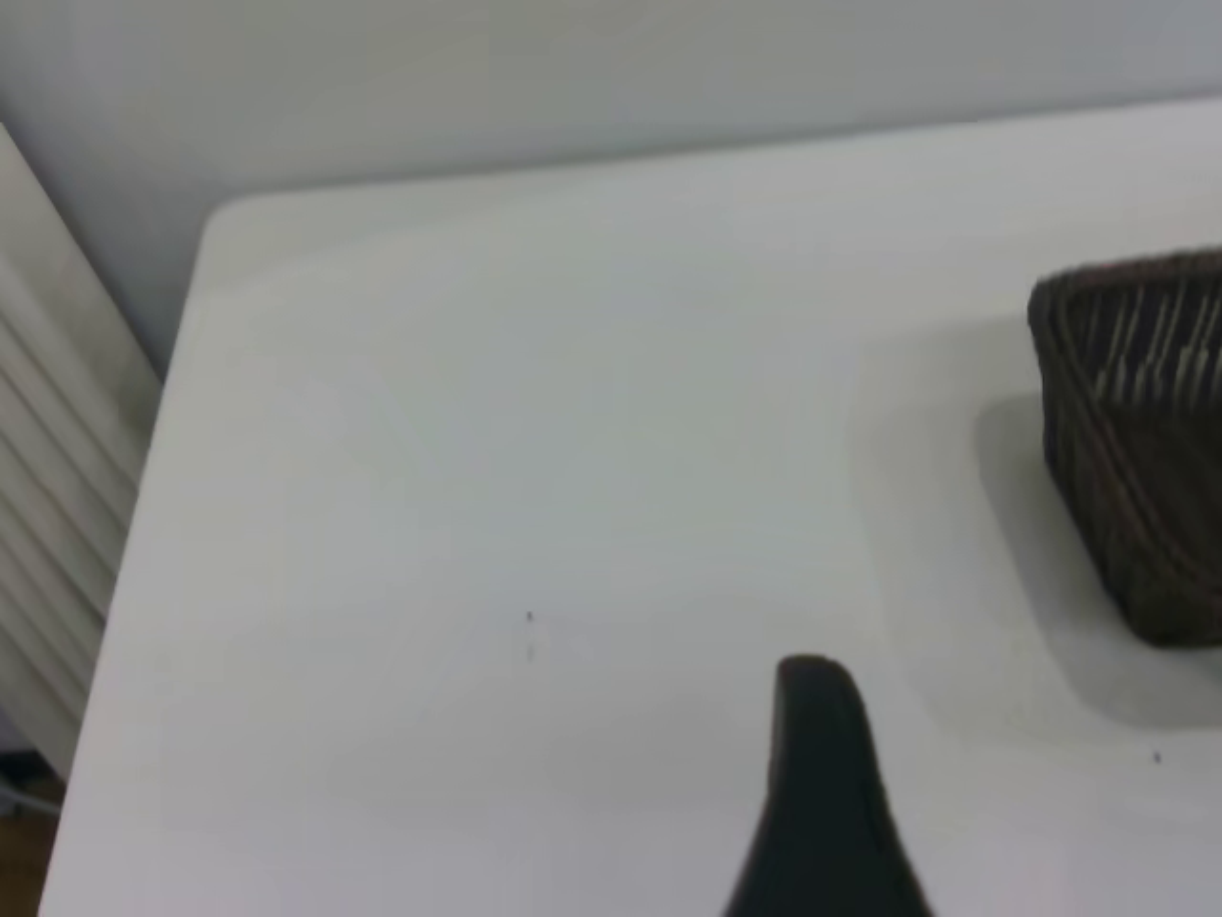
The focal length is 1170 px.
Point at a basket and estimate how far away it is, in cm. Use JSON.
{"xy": [1148, 440], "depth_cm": 60.5}
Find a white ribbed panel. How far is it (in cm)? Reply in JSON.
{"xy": [48, 497], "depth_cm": 88.1}
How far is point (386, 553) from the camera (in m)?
0.61
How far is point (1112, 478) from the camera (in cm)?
51.7
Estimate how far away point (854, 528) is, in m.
0.60
